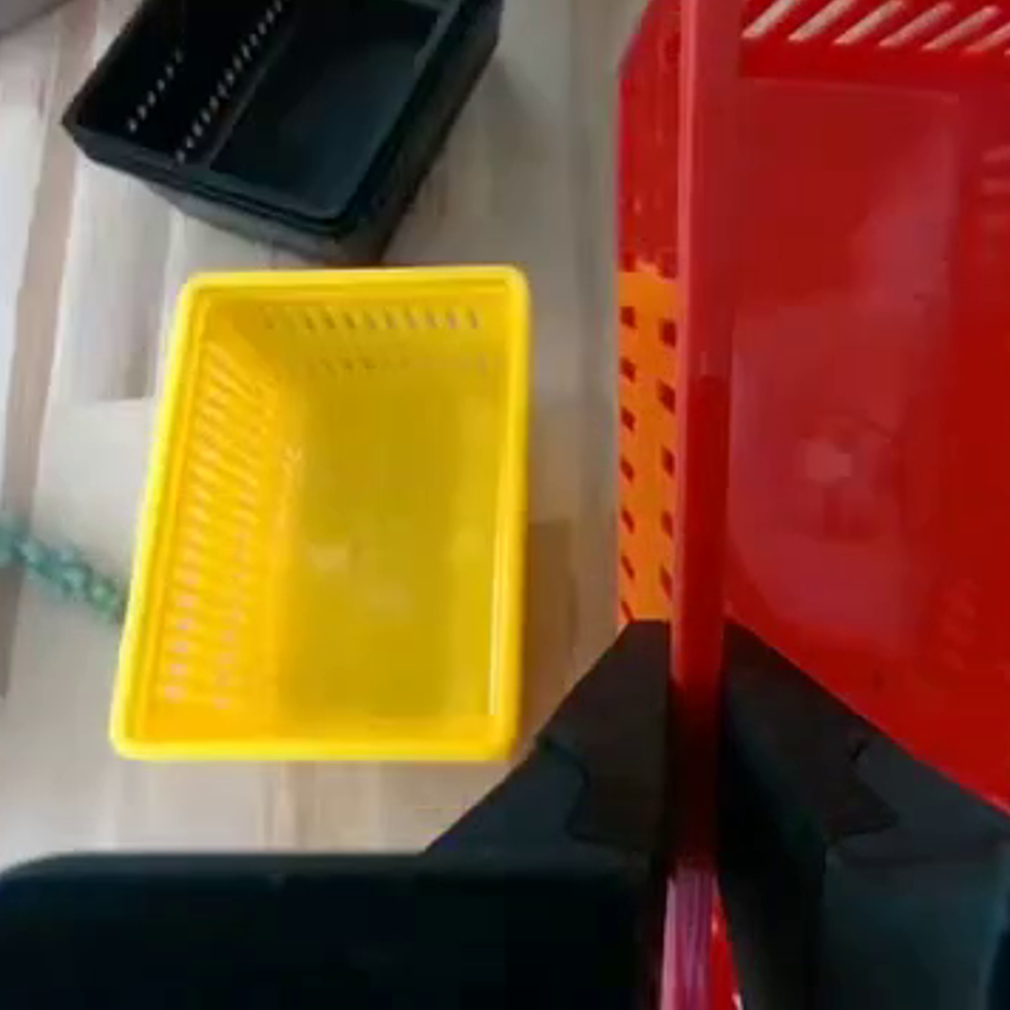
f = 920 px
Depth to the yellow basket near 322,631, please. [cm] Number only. 33.0
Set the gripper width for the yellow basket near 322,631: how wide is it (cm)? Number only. 11.8
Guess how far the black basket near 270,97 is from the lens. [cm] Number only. 40.8
